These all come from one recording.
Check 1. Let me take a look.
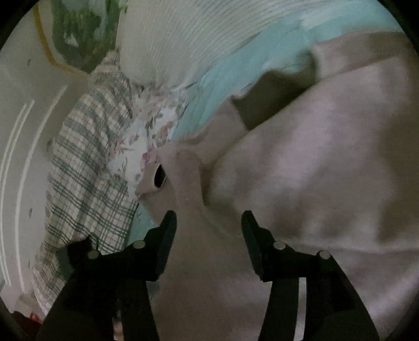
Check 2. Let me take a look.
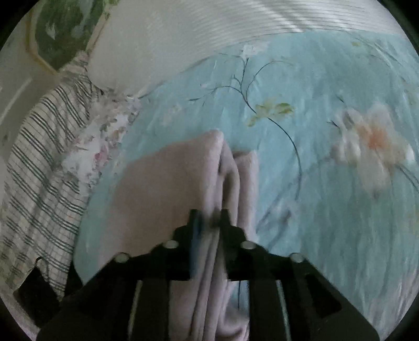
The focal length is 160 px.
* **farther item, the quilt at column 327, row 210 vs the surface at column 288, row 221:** the surface at column 288, row 221
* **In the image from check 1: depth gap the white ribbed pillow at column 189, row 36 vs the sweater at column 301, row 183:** 7 inches
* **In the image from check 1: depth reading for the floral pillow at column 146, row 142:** 21 inches
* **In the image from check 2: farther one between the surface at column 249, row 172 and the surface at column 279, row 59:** the surface at column 279, row 59
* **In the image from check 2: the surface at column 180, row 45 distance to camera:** 13 inches
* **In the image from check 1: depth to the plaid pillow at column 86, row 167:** 19 inches
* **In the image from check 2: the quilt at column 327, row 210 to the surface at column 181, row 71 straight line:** 19 inches
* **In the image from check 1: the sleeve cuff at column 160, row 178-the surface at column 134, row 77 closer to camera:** the sleeve cuff at column 160, row 178
